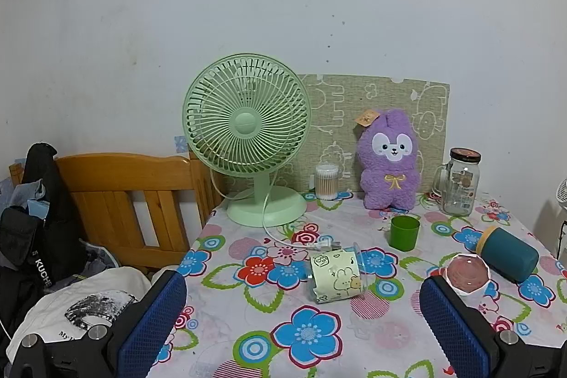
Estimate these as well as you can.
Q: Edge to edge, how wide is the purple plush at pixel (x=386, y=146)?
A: 12.2 cm
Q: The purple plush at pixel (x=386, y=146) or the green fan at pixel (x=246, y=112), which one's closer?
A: The green fan
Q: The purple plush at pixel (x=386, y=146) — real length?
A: 20.9 cm
